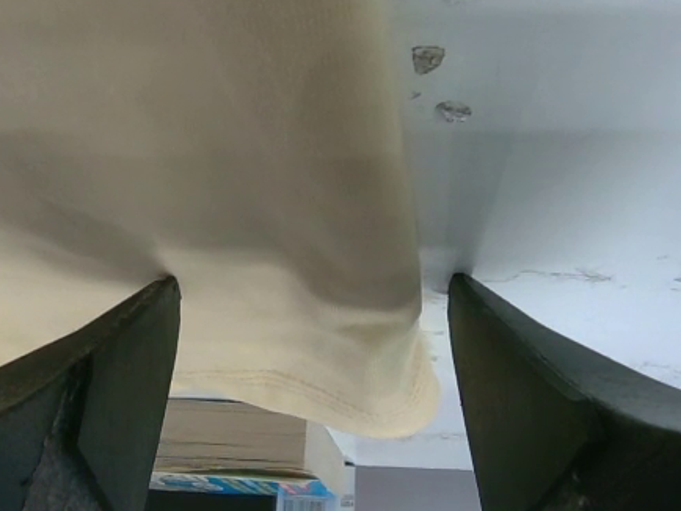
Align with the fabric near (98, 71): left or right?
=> left
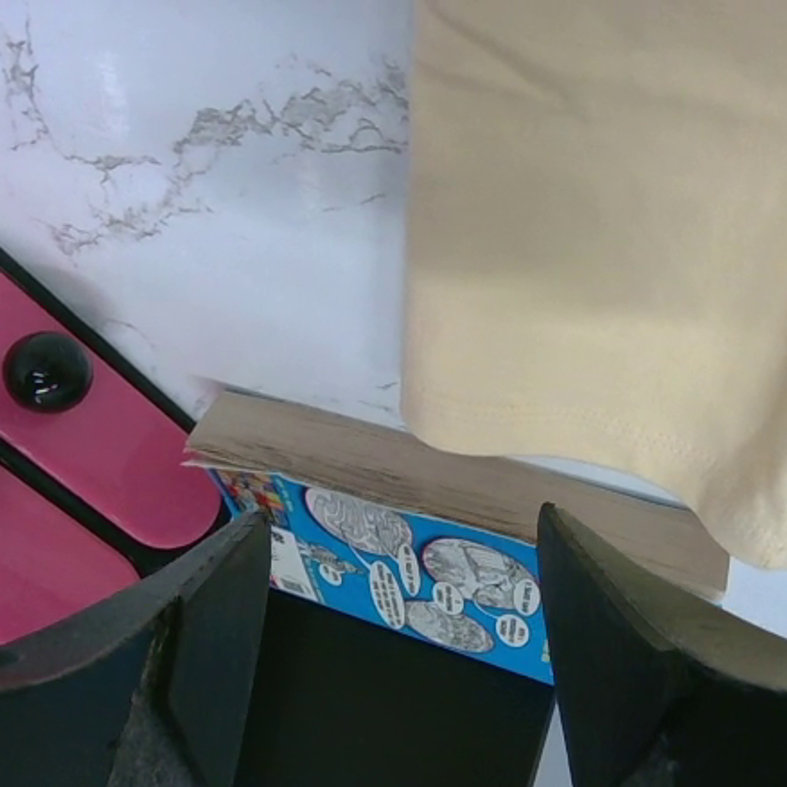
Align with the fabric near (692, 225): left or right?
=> right
